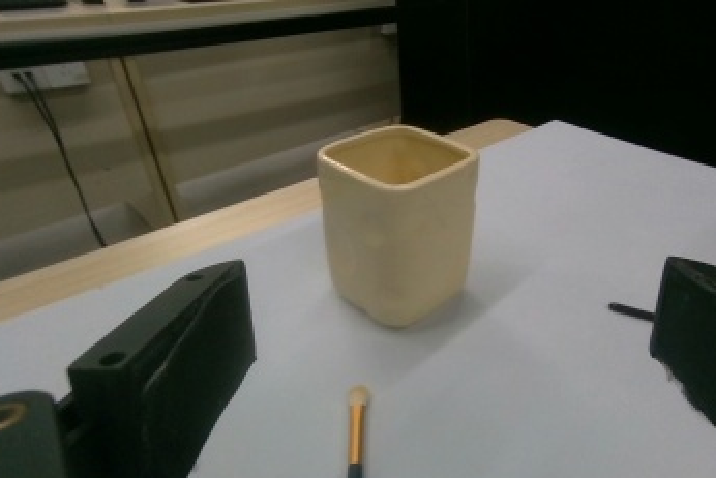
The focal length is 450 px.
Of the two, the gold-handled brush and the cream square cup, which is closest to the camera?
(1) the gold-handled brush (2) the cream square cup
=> 1
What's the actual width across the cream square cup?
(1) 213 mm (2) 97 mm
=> 2
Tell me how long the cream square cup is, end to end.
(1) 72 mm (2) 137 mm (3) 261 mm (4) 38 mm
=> 2
